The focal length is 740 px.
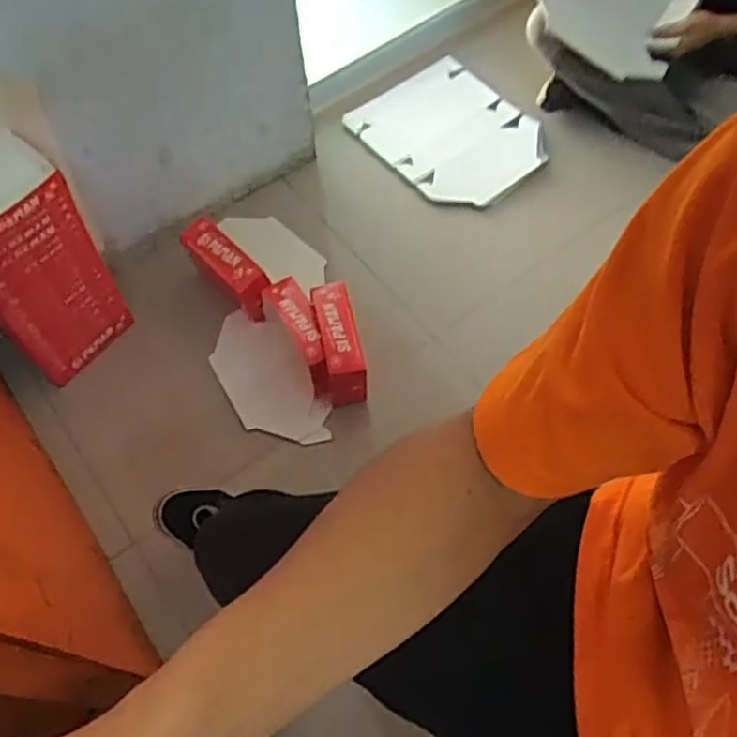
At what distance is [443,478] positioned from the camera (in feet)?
1.23

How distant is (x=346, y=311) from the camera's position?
3.706 ft

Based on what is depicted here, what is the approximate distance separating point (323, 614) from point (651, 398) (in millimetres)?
169

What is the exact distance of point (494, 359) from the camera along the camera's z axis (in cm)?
124.5

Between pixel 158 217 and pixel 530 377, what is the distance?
1.07 m

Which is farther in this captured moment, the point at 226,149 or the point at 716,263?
the point at 226,149

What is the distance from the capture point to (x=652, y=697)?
424 mm

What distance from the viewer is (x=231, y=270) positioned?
1.18 meters

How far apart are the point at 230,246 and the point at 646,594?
90.9 centimetres

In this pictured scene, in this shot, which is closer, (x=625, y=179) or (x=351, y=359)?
(x=351, y=359)

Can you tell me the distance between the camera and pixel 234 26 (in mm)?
949

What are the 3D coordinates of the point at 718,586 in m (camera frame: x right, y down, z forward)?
(0.158, 0.099, 0.333)

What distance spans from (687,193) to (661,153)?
42.19 inches

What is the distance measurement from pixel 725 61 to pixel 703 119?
9.2 centimetres

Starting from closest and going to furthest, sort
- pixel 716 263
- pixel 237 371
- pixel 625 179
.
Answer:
1. pixel 716 263
2. pixel 237 371
3. pixel 625 179

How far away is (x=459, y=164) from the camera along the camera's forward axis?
4.380 feet

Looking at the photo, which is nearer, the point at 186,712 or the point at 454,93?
the point at 186,712

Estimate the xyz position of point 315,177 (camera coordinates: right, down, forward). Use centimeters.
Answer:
(-10.4, -37.3, 143.8)

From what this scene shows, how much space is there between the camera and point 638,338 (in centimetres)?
30.7

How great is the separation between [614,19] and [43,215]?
102.2 centimetres

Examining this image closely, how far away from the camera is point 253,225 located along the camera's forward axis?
4.450 feet

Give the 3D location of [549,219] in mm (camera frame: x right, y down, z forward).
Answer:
(322, -264, 1305)

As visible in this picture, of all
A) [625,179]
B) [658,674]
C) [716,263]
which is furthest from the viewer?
[625,179]
